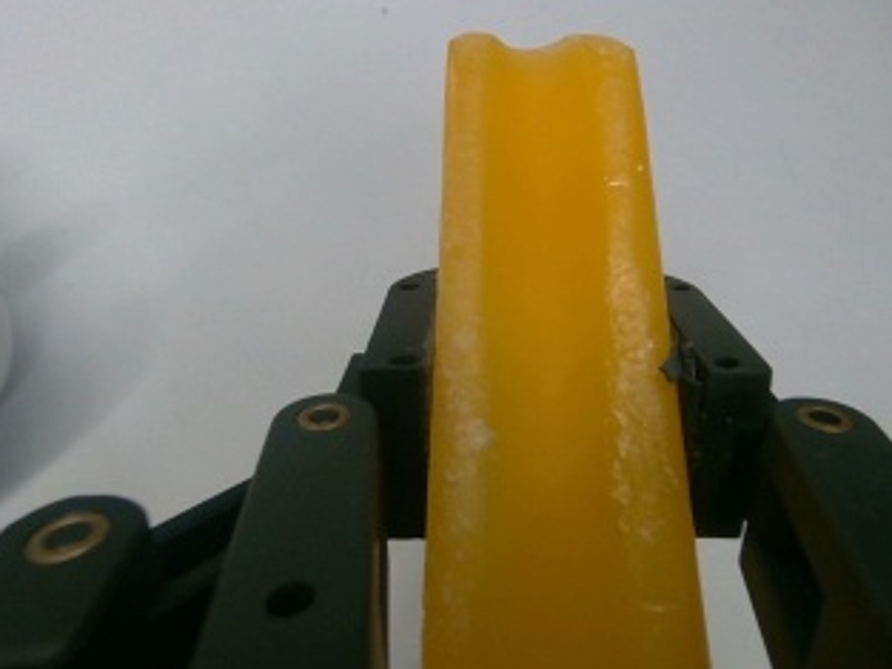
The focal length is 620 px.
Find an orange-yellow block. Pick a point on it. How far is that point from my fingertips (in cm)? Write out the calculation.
Where the fingertips would meet: pixel (526, 309), depth ≈ 10.8 cm
Orange-yellow block: pixel (562, 582), depth ≈ 7.0 cm
Forward = object depth − fingertip depth = 7.0 − 10.8 = -3.8 cm
Right of the fingertips ≈ 0.3 cm
Down from the fingertips ≈ 3.3 cm
Distance = √(forward² + right² + down²) = √((-3.8)² + 0.3² + 3.3²) = 5.0 cm
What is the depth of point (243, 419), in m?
0.202
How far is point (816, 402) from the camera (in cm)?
7.9
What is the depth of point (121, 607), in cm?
5.5
